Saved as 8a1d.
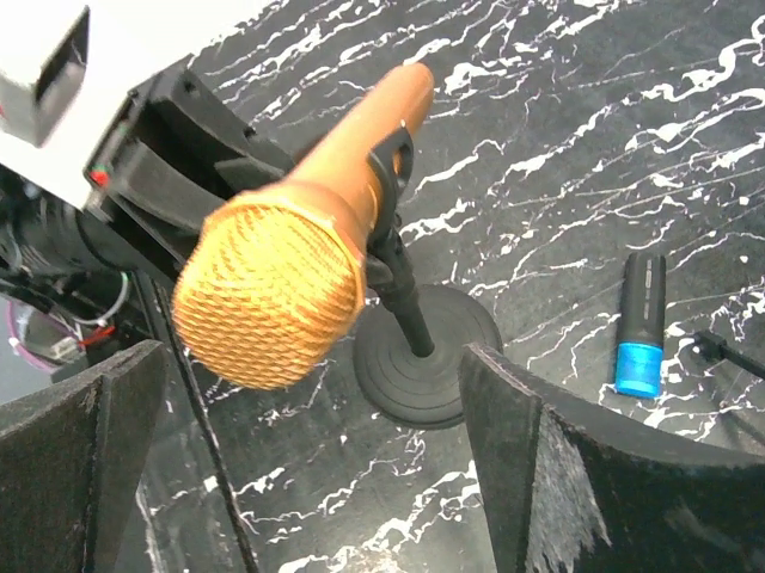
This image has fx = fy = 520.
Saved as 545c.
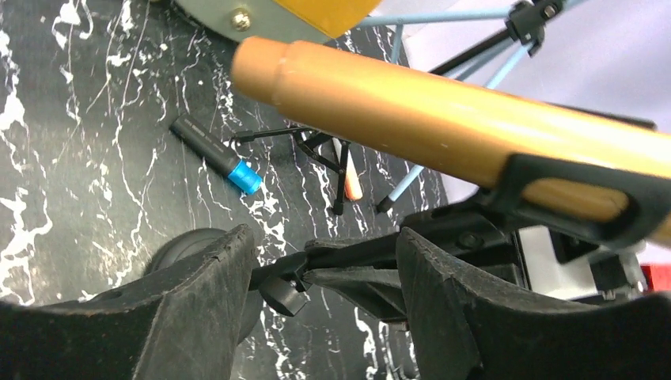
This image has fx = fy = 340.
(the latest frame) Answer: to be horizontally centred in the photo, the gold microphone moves left.
